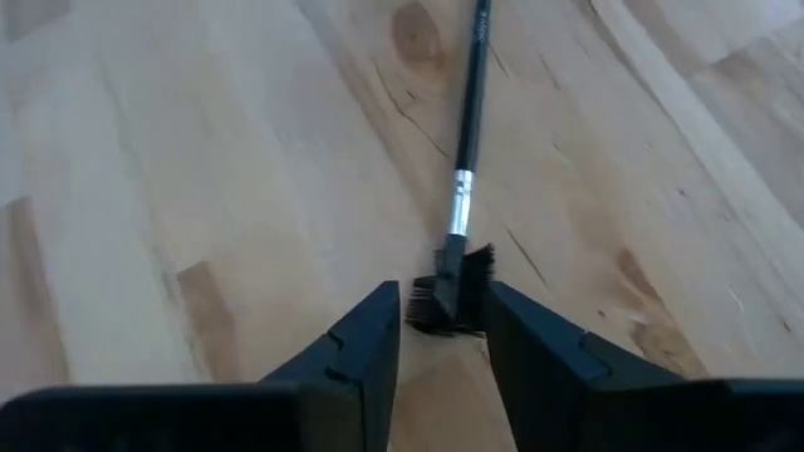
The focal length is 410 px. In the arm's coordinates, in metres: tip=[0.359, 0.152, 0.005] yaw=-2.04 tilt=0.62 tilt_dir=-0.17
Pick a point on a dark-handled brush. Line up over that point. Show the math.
Dark-handled brush: at (445, 306)
Where the gripper would land: (454, 296)
Offset right in the image: about -0.002 m
Offset up in the image: about -0.003 m
Image right, in the arm's axes = (cos(yaw), sin(yaw)) = (cos(-2.04), sin(-2.04)) = (-0.452, -0.892)
Image up, in the arm's axes = (-sin(yaw), cos(yaw)) = (0.892, -0.452)
Move = offset right * image right + offset up * image up = -0.002 * (-0.452, -0.892) + (-0.003) * (0.892, -0.452) = (-0.002, 0.003) m
Target = tip + move = (0.359, 0.152) + (-0.002, 0.003) = (0.357, 0.155) m
Distance to move = sqrt((-0.002)^2 + 0.003^2) = 0.004 m
Lined up already (within 0.02 m)? 0.004 < 0.02, so yes
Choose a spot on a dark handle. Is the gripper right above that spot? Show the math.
Dark handle: at (475, 74)
Where the gripper would land: (454, 296)
Offset right in the image: about 0.009 m
Offset up in the image: about 0.074 m
Image right, in the arm's axes = (cos(yaw), sin(yaw)) = (cos(-2.04), sin(-2.04)) = (-0.452, -0.892)
Image up, in the arm's axes = (-sin(yaw), cos(yaw)) = (0.892, -0.452)
Move = offset right * image right + offset up * image up = 0.009 * (-0.452, -0.892) + 0.074 * (0.892, -0.452) = (0.062, -0.041) m
Target = tip + move = (0.359, 0.152) + (0.062, -0.041) = (0.421, 0.111) m
Distance to move = sqrt(0.062^2 + (-0.041)^2) = 0.074 m
Lined up (within 0.02 m)? 0.074 >= 0.02, so no
